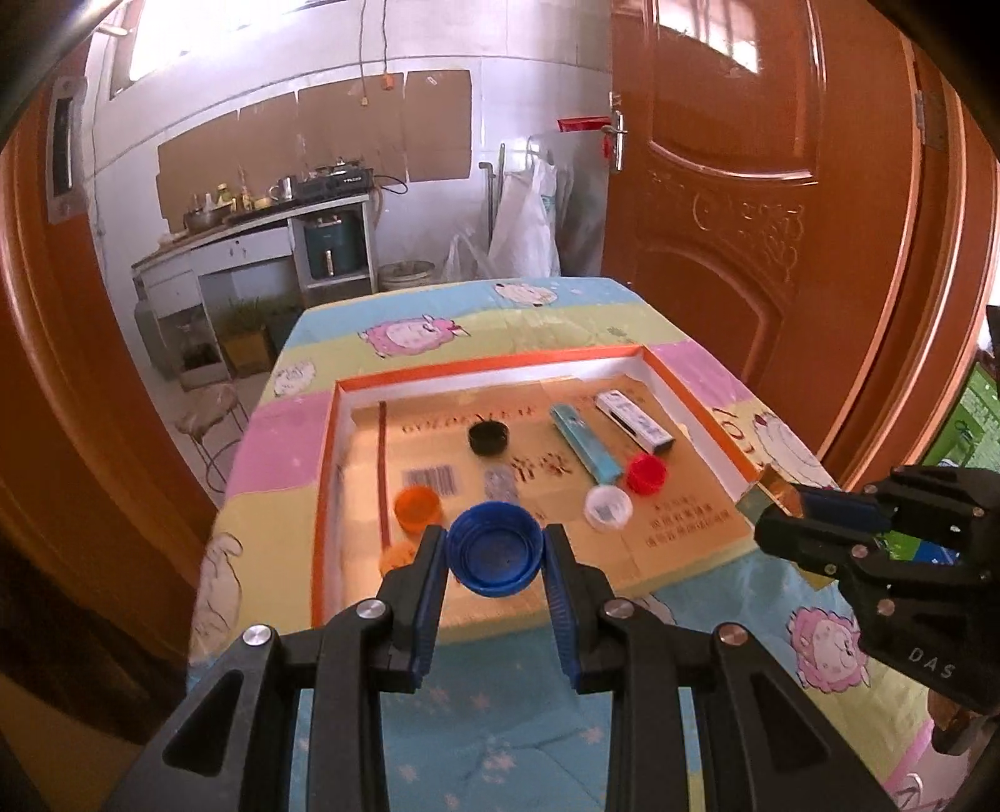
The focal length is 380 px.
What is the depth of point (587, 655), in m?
0.069
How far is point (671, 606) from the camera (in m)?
0.196
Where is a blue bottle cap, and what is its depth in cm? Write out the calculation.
Pixel: (494, 545)
Edge pixels: (495, 501), (495, 596)
Size in pixels = 596 - 501 = 95 px
True size ≈ 3.0 cm
Depth = focal length * true size / size in pixels = 380 * 3.0 / 95 = 12.0 cm
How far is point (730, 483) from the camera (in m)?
0.261
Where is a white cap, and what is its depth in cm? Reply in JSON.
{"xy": [605, 506], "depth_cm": 23.9}
